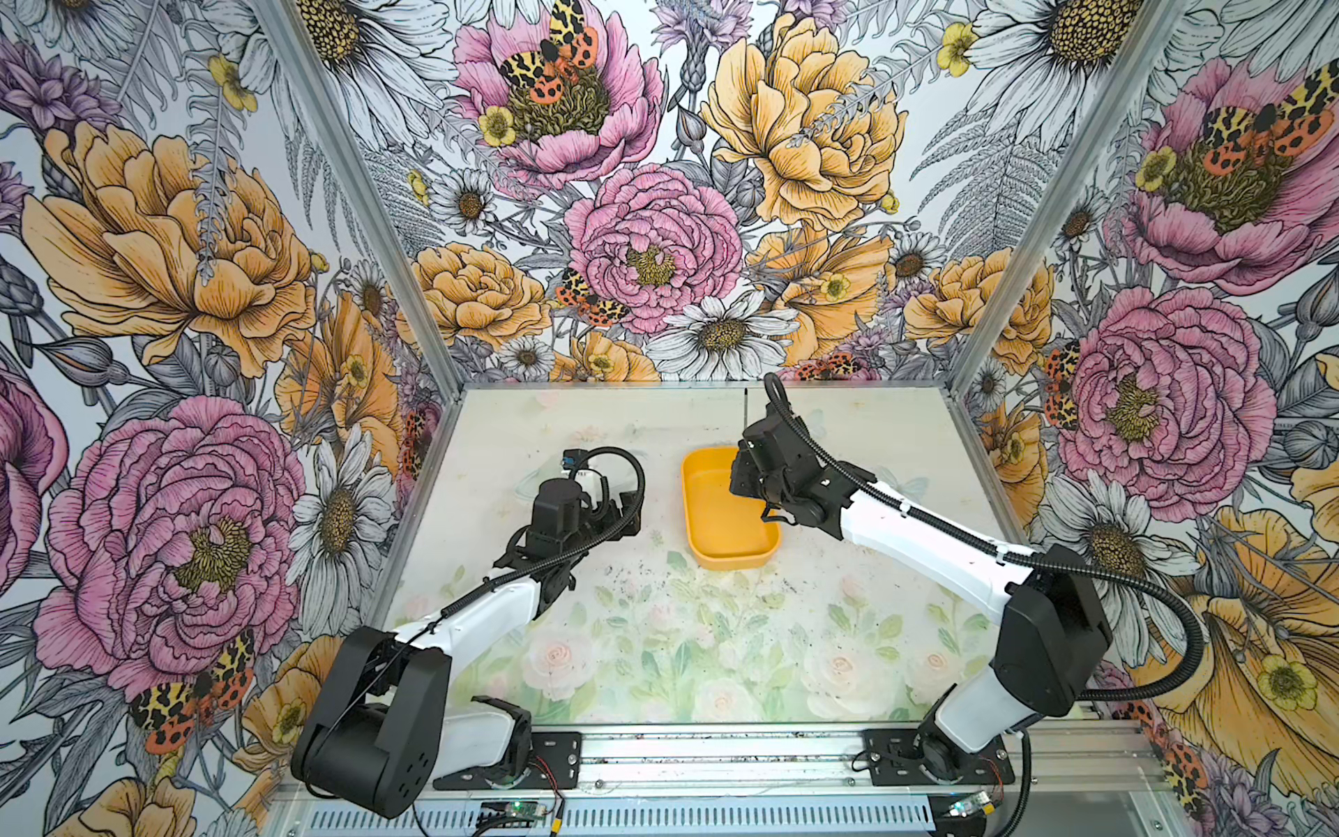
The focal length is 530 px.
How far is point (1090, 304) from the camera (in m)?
0.880
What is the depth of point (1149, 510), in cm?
77.5
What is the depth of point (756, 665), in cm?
84.4
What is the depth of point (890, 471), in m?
1.084
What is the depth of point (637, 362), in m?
1.236
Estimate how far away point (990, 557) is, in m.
0.484
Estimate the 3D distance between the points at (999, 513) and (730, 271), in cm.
71.7
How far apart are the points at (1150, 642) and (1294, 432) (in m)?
0.356
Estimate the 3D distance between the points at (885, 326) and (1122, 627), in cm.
67.7
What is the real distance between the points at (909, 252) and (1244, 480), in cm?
61.0
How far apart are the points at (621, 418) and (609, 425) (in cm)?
3.7
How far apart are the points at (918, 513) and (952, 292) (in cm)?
74.2
